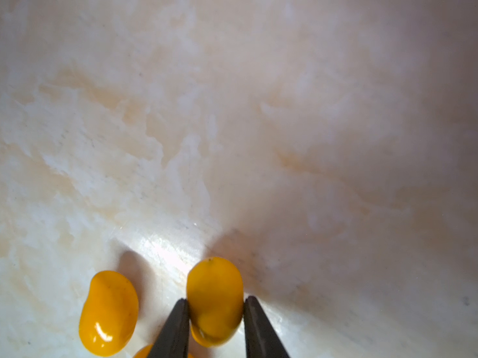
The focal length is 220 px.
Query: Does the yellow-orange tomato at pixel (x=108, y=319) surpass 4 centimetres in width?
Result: Nope.
